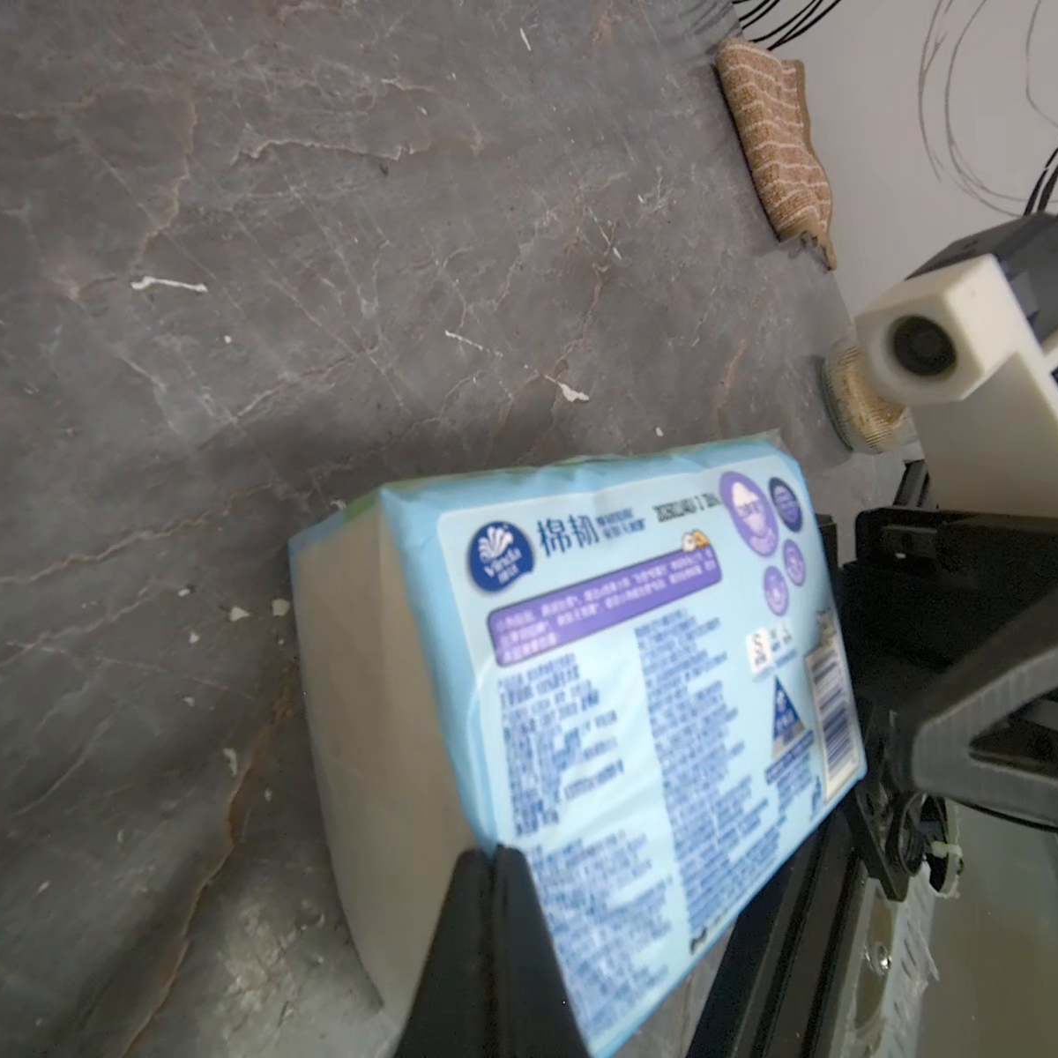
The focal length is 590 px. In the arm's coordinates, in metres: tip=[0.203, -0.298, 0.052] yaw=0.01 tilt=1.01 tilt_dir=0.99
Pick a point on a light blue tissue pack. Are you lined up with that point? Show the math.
Light blue tissue pack: pixel (618, 592)
Going straight down, the gripper lands at: (411, 851)
Error right in the image ≈ 0.022 m
Error up in the image ≈ 0.044 m
Image right, in the arm's axes = (cos(yaw), sin(yaw)) = (cos(0.01), sin(0.01)) = (1.000, 0.010)
Image up, in the arm's axes = (-sin(yaw), cos(yaw)) = (-0.010, 1.000)
Move = error right × image right + error up × image up = 0.022 × (1.000, 0.010) + 0.044 × (-0.010, 1.000) = (0.022, 0.044) m
Goal = tip + move = (0.203, -0.298) + (0.022, 0.044) = (0.225, -0.254) m
Distance to move = √(0.022² + 0.044²) = 0.049 m
Lined up (within 0.02 m)? 0.049 ≥ 0.02, so no
